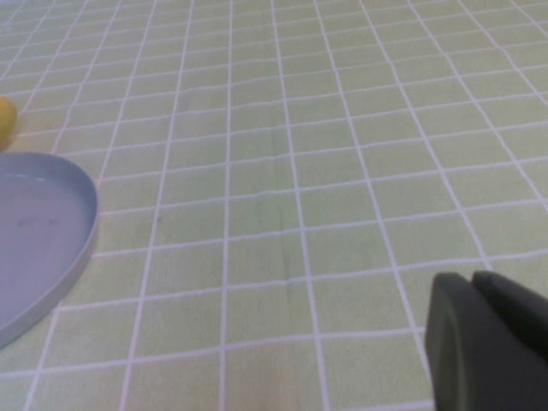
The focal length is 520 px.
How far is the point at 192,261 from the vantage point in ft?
1.078

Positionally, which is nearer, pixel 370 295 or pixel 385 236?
pixel 370 295

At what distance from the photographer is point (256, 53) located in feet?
1.744

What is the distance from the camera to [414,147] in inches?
15.26

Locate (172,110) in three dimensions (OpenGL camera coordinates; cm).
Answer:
(-9.0, 9.6, -46.9)

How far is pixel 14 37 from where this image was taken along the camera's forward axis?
2.072 feet

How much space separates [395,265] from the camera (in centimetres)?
30.8

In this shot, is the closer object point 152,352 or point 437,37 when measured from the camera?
point 152,352

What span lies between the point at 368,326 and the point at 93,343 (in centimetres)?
15.2

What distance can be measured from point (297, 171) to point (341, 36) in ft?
0.730

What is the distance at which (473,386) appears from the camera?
7.1cm

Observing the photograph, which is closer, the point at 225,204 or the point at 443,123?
the point at 225,204

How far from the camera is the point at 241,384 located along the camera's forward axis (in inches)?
10.35

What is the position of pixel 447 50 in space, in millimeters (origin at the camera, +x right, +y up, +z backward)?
(163, 155, -488)

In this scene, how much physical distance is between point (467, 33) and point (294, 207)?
0.289 m

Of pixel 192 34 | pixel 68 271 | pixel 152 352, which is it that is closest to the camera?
pixel 152 352

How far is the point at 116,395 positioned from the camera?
26.6cm

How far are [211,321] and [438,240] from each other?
0.146 m

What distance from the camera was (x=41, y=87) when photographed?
0.527 metres

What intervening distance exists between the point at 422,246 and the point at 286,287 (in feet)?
0.286

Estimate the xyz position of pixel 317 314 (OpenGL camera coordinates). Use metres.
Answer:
(0.025, -0.055, -0.289)

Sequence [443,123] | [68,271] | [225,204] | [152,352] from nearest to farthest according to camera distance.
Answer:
[152,352], [68,271], [225,204], [443,123]

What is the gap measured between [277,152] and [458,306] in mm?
314
